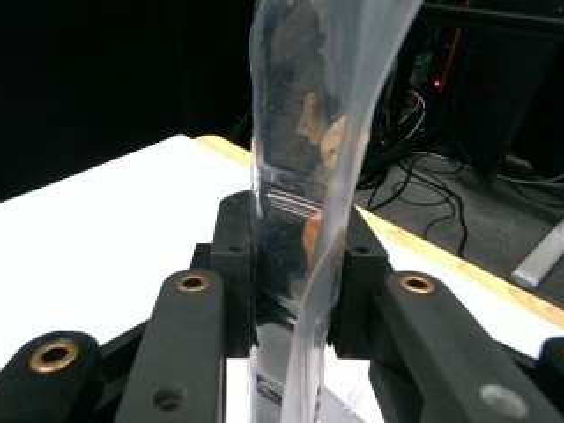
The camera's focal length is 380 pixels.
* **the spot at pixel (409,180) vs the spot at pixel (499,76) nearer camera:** The spot at pixel (499,76).
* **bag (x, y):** (318,131)
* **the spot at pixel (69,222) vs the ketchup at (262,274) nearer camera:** Not in view.
